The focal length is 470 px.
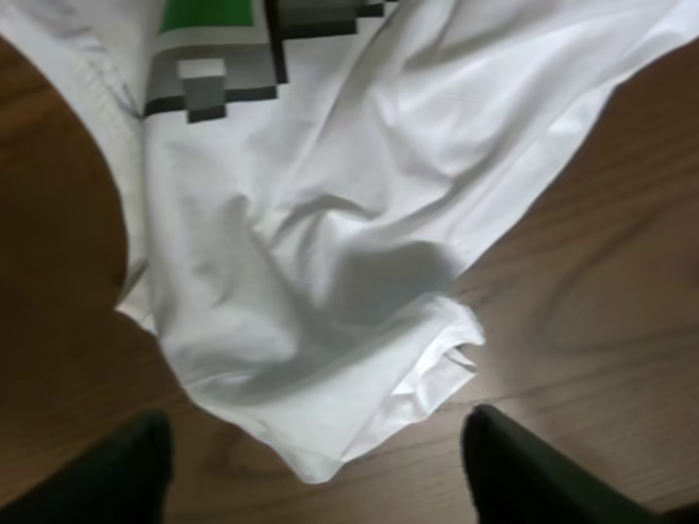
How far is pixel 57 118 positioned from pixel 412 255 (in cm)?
19.5

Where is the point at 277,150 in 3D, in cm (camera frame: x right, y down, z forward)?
(-3.4, -5.2, 21.7)

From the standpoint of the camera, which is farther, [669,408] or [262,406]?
[669,408]

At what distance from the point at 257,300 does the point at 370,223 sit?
2.93 inches

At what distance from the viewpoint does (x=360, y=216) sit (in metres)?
0.24

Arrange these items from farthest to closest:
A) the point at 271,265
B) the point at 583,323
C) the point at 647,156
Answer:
the point at 583,323 → the point at 647,156 → the point at 271,265

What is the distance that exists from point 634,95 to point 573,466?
230 millimetres

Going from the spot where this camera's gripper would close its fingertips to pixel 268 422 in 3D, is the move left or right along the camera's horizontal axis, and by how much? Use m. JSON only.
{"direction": "left", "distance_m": 0.029}

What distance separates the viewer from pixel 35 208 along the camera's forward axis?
0.24m

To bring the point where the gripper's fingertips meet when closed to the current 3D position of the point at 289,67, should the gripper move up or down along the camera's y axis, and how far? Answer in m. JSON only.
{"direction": "up", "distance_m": 0.120}

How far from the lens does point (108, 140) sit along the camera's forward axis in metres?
0.23

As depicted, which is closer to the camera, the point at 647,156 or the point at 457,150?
the point at 457,150

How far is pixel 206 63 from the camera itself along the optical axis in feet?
0.62

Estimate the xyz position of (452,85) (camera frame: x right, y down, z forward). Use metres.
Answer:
(0.045, -0.079, 0.215)

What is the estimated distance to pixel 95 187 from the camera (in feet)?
0.78

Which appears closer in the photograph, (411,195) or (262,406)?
(262,406)

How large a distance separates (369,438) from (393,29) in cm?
21.2

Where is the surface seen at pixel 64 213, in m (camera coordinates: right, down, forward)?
(-0.152, -0.026, 0.242)

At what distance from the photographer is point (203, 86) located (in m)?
0.19

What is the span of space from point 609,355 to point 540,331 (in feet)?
0.15

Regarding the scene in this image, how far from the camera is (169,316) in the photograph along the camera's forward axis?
0.673 feet

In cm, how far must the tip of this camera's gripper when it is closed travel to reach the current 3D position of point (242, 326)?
12.0

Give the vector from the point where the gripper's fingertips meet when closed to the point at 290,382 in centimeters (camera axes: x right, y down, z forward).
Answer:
(-1.9, 1.9, 11.2)

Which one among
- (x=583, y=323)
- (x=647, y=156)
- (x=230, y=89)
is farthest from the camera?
(x=583, y=323)

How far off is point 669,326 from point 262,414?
9.15 inches

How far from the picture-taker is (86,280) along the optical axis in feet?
0.83

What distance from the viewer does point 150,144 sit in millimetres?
189
